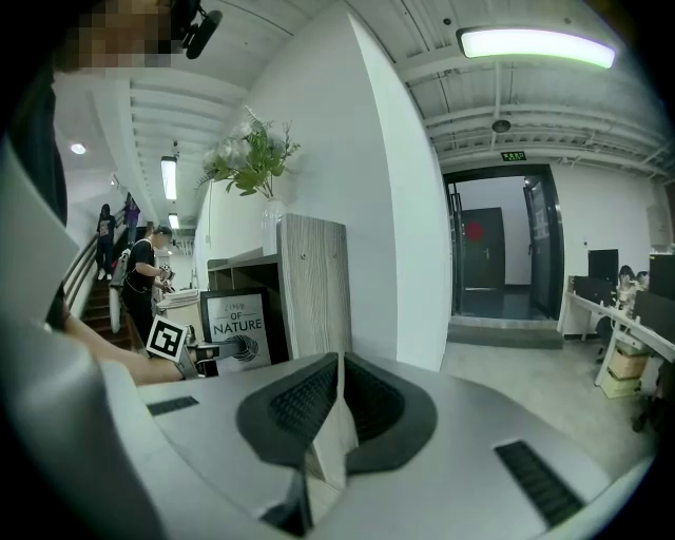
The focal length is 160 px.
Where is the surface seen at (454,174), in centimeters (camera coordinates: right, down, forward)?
(189.8, -165.0, 207.5)

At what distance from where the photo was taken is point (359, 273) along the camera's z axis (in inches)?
10.80

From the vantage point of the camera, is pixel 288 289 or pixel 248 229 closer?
pixel 288 289

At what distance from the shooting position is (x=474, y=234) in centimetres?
225.6

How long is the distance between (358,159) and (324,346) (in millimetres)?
327

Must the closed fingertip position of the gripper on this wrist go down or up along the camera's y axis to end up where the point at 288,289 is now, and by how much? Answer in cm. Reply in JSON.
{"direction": "up", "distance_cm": 3.3}

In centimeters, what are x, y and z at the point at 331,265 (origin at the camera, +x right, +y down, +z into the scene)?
(-1.4, -1.3, 25.3)

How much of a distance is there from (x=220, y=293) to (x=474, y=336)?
2.990 m

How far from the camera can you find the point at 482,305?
2220 mm

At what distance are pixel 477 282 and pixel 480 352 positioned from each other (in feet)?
4.069

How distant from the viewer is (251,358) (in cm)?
31.5

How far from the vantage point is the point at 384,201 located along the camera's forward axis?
0.233m

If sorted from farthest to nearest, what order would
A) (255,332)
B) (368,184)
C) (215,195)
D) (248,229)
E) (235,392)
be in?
(215,195) → (248,229) → (255,332) → (368,184) → (235,392)

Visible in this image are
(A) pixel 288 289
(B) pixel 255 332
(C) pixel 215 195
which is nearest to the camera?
(A) pixel 288 289

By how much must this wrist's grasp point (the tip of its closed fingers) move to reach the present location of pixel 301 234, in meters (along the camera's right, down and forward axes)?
(-0.046, -0.105, 0.101)

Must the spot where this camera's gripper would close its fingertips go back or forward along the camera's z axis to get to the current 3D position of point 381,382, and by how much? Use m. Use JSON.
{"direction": "back", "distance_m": 0.035}

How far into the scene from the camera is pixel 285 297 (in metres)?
0.191

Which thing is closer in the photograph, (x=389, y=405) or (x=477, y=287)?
(x=389, y=405)

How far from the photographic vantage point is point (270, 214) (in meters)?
0.289

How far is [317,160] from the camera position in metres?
0.312

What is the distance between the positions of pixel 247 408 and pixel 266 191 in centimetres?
36.5

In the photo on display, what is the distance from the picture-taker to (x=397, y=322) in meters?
0.239

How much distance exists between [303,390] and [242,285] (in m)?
0.375

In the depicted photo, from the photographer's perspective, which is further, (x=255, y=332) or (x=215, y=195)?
(x=215, y=195)

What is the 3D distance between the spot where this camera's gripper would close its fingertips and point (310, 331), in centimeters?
12.1

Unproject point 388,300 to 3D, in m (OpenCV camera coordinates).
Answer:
(0.077, 0.043, 0.245)

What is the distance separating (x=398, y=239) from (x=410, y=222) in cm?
9.2
